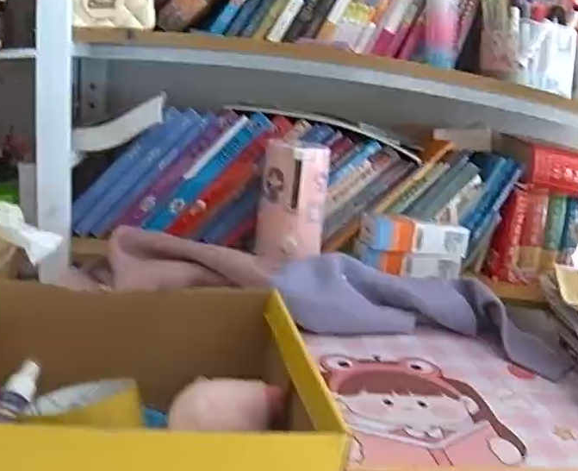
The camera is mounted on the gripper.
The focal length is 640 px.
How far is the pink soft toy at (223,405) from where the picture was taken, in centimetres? Approximately 40.8 cm
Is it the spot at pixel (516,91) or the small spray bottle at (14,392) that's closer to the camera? The small spray bottle at (14,392)
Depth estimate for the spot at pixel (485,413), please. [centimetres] Approximately 60.8 cm
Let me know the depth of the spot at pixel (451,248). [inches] Approximately 34.4 in
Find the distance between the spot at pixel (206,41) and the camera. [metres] Approximately 0.763 m
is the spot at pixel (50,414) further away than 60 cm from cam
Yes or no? No
